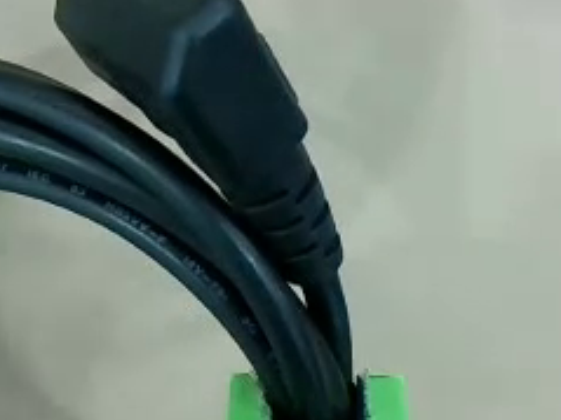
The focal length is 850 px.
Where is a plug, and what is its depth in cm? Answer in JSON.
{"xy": [165, 36], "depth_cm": 9.7}
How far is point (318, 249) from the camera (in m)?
0.127
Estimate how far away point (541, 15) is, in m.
0.218
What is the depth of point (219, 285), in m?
0.127
